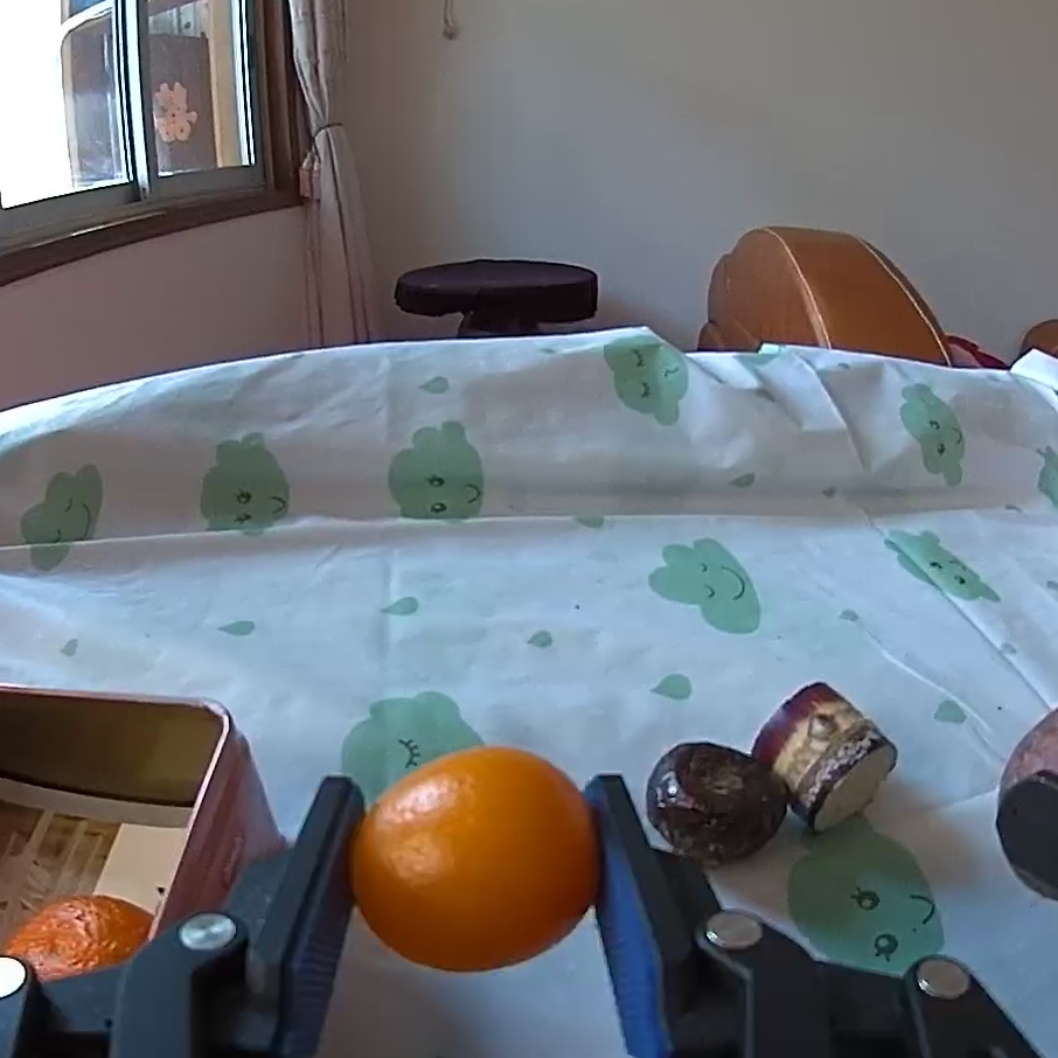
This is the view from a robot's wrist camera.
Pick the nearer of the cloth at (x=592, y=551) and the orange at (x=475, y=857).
the orange
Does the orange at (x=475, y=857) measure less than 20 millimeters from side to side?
no
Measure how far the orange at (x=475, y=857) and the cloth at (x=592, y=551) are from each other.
22.2 centimeters
